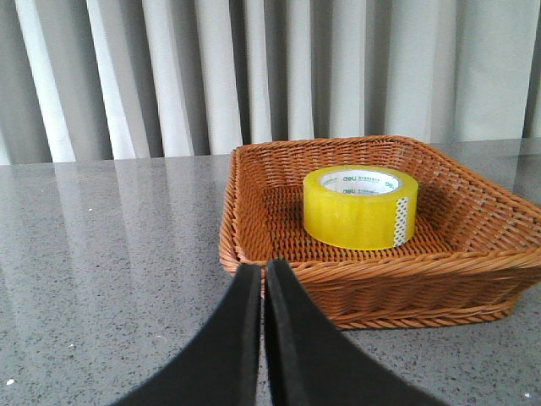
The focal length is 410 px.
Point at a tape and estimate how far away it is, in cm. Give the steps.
Position in the image: (359, 206)
Edges: (304, 207), (415, 207)
Size in the image = 415 - 304 = 111 px
Actual size: about 10.6 cm
Distance = focal length * actual size / size in the image = 410 * 10.6 / 111 = 39.2 cm
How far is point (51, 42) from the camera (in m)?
0.707
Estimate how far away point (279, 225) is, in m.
0.455
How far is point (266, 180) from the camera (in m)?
0.560
